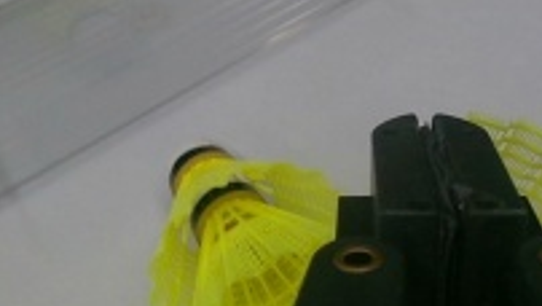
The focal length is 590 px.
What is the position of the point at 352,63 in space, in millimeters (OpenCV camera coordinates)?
(40, -43, 277)

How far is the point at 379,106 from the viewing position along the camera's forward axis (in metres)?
0.255

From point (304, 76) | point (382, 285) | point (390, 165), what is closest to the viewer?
point (382, 285)

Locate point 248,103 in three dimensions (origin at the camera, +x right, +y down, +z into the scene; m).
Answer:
(-0.010, -0.023, 0.276)

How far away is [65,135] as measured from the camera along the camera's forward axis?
28.8 centimetres

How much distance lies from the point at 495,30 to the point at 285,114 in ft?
0.359

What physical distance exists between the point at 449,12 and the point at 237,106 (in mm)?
117

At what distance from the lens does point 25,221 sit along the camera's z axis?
263 mm

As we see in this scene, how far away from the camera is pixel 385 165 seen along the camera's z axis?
0.092 m

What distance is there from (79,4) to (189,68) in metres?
0.060

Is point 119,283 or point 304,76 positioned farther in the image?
point 304,76

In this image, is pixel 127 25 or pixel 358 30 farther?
pixel 358 30

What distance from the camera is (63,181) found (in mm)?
272

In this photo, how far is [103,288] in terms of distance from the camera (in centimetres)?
23.1

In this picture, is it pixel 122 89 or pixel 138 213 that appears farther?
pixel 122 89

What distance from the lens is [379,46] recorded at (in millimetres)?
280

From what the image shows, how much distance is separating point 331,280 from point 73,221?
0.206m

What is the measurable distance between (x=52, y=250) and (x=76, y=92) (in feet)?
0.258

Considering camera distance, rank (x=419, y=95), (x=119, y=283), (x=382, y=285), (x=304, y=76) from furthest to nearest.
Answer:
(x=304, y=76) > (x=419, y=95) > (x=119, y=283) > (x=382, y=285)

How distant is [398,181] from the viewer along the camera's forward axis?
0.087 metres

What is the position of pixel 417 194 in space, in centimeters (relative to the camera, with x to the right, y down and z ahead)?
(2.1, 0.6, 8.3)

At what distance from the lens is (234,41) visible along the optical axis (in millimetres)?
284

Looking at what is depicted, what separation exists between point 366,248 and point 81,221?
20.1 cm
